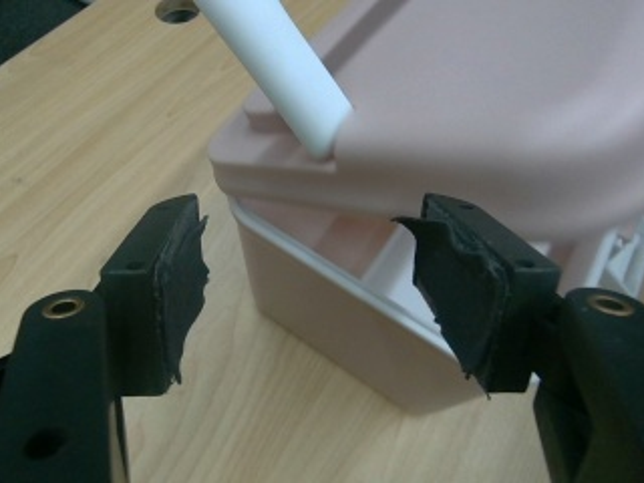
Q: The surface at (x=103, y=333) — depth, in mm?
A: I'd estimate 65 millimetres.
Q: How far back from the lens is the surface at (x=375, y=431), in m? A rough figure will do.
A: Roughly 0.27 metres from the viewpoint.
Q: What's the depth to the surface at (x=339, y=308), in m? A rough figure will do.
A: I'd estimate 0.21 metres.
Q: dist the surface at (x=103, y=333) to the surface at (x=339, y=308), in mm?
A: 150 millimetres
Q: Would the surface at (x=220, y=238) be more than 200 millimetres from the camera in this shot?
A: yes
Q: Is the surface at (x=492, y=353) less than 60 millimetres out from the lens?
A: no
